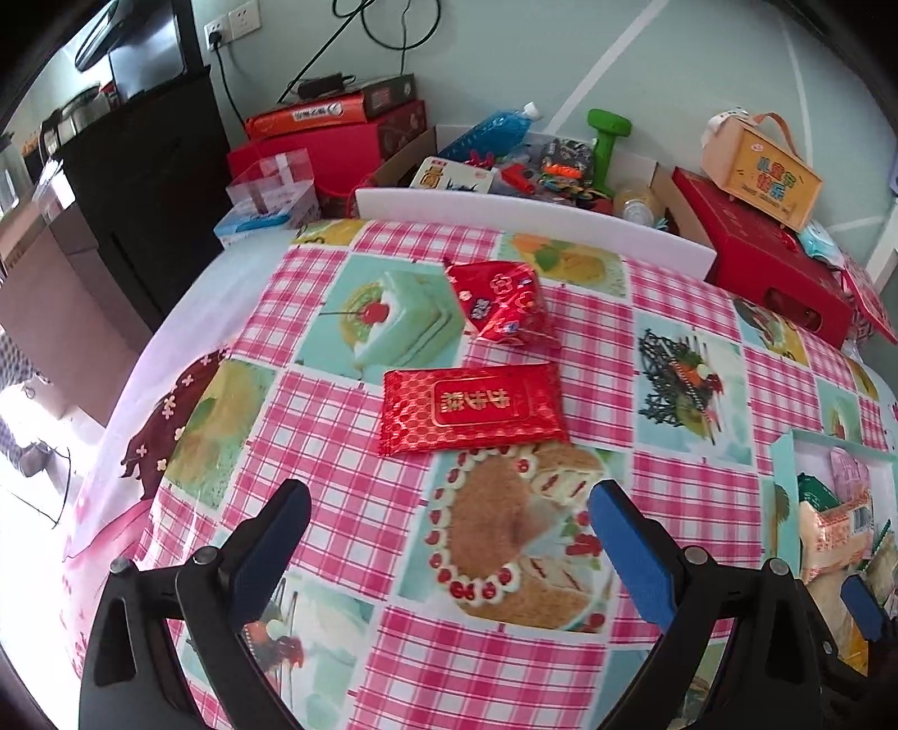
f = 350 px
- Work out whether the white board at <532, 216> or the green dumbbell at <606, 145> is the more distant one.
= green dumbbell
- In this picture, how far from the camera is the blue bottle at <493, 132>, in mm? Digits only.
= 429
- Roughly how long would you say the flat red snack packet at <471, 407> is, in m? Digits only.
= 0.115
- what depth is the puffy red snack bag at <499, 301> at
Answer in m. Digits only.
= 0.210
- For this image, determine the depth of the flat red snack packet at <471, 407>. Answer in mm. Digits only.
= 210
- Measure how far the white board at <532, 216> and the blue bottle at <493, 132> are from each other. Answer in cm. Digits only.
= 25.5
